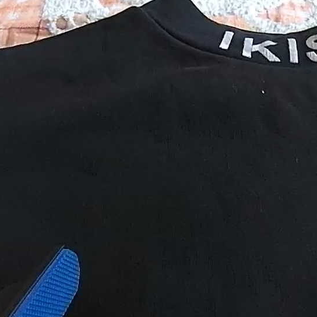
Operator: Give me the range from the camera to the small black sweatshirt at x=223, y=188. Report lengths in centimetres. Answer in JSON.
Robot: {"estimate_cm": 15.8}
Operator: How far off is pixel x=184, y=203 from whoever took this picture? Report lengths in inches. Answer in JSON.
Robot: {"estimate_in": 6.1}
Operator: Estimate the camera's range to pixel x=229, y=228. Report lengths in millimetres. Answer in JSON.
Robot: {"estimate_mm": 149}
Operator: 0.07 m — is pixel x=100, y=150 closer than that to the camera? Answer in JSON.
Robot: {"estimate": false}
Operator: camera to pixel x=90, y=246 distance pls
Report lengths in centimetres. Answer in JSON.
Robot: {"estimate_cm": 14.7}
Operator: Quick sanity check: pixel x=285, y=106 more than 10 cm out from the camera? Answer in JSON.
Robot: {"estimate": true}
